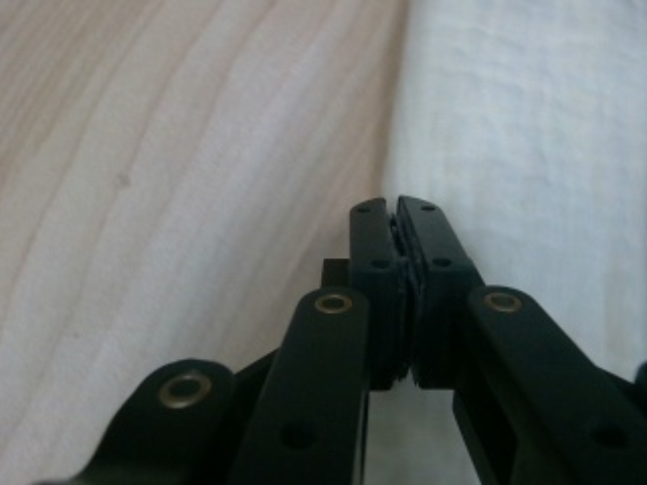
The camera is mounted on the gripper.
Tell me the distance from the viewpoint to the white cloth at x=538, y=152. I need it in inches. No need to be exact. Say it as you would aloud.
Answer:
Four inches.
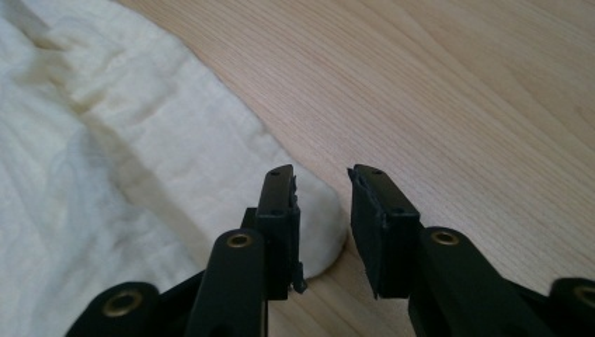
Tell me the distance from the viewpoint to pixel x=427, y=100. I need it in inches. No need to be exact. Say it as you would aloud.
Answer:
Six inches.
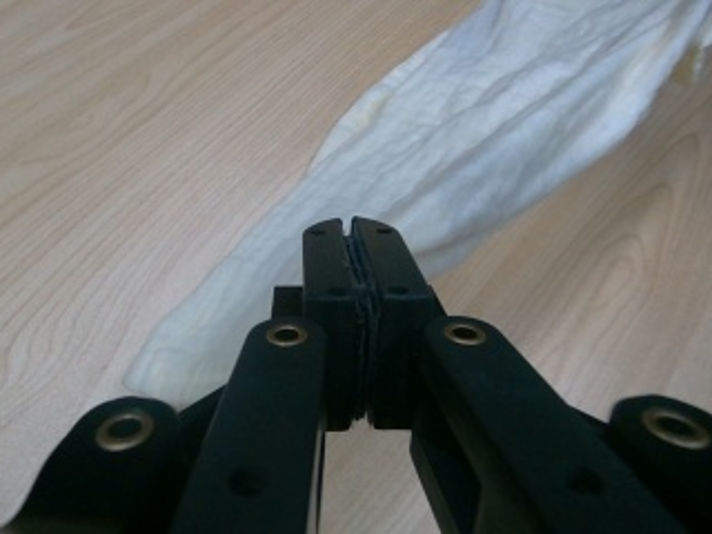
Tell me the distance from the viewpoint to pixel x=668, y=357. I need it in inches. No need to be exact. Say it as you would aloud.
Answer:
Eight inches.
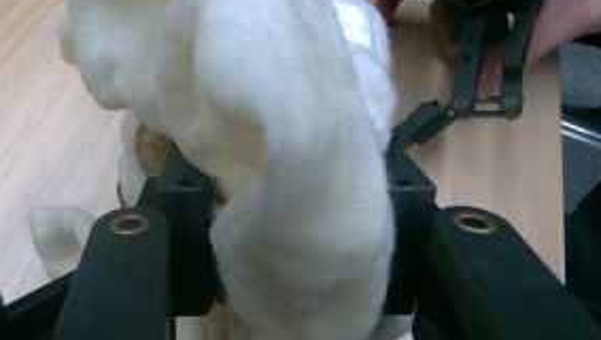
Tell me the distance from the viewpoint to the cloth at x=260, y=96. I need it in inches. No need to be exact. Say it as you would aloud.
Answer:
Three inches.
